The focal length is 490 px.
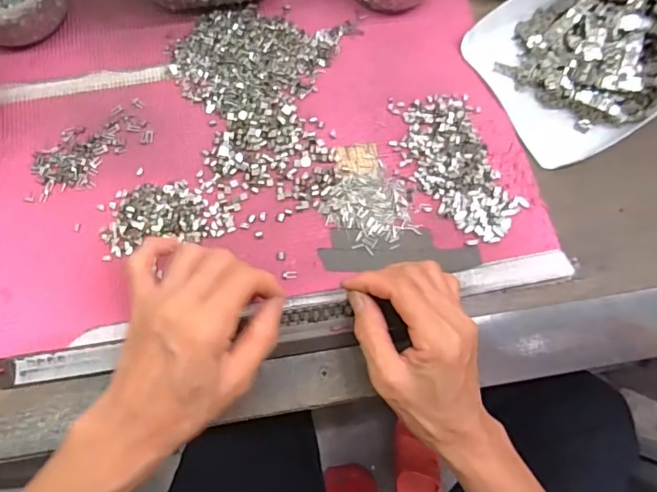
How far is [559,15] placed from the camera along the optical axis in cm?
44.4

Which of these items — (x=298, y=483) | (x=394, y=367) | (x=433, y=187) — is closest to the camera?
(x=394, y=367)

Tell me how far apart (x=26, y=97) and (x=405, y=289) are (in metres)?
0.350

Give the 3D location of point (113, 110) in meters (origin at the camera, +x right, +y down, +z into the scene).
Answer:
(-0.183, -0.115, 0.397)

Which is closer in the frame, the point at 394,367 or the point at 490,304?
the point at 394,367

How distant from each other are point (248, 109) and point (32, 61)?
7.82 inches

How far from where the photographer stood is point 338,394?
0.364 m

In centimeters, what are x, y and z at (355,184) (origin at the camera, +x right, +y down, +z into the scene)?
(2.1, -5.0, 40.0)

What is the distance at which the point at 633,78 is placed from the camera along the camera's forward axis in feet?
1.404

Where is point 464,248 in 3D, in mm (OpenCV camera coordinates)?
(105, 1, 396)

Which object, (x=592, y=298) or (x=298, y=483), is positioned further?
(x=298, y=483)

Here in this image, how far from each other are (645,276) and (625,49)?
192 mm

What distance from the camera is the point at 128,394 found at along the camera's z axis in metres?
0.277

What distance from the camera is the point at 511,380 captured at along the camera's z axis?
1.237 ft

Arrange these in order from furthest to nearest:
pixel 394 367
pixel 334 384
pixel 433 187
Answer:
pixel 433 187 → pixel 334 384 → pixel 394 367

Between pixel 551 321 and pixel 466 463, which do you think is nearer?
pixel 466 463

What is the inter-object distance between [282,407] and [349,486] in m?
0.672

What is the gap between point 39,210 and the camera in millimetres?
368

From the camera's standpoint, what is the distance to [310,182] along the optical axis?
39.5cm

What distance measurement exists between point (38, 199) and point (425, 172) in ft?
1.017

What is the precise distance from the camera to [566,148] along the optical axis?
437 mm

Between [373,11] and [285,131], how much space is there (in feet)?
0.512

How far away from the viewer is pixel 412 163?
410mm
